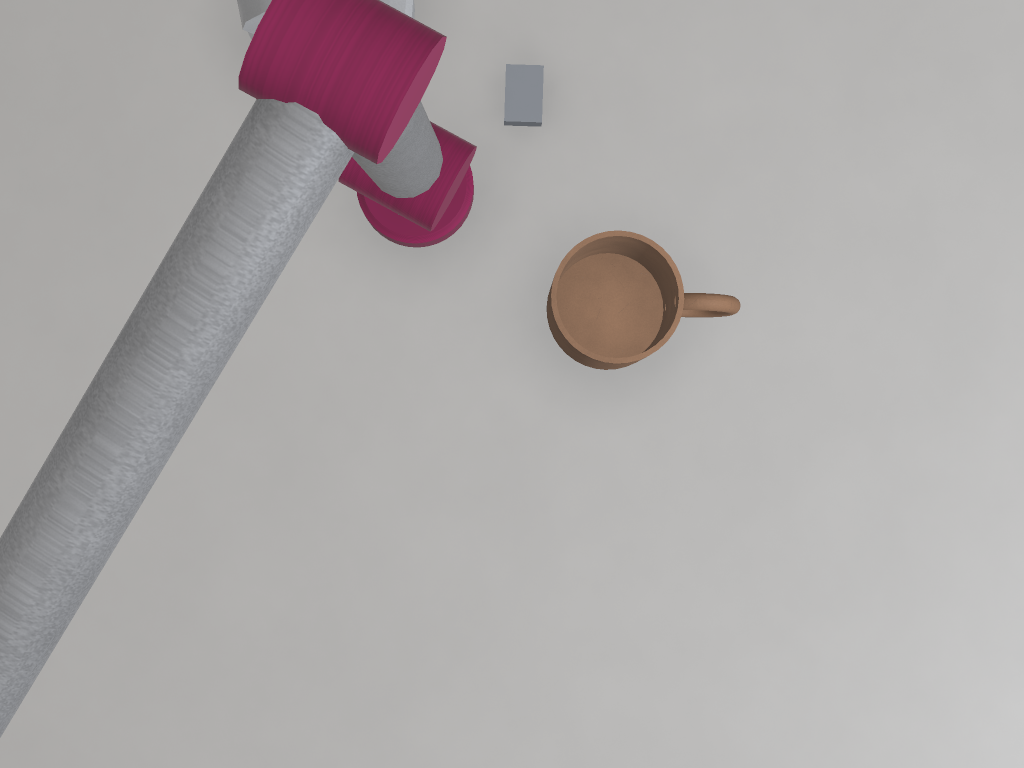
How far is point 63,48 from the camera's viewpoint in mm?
1279

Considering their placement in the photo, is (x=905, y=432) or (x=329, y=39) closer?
(x=329, y=39)

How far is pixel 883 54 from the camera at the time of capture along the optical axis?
1282 mm

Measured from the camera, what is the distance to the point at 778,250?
4.194 feet

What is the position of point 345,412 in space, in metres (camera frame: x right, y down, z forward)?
(-0.101, 0.017, 1.275)

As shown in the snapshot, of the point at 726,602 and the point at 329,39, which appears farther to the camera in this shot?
the point at 726,602

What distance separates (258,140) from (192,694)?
1.928 ft

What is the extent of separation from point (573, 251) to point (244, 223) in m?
0.418

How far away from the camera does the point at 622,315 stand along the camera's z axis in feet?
4.176

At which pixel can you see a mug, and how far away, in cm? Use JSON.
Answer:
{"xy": [622, 300], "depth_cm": 127.3}

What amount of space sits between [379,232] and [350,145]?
0.494 m

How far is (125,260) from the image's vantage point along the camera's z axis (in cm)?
127.6

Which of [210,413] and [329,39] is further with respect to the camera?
[210,413]

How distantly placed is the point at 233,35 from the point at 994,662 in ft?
1.956

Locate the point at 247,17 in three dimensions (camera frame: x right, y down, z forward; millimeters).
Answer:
(-133, -185, 1065)

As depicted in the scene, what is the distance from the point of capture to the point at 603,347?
50.09 inches

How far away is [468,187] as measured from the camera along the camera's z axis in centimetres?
124.4

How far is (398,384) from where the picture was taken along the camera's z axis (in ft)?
4.184
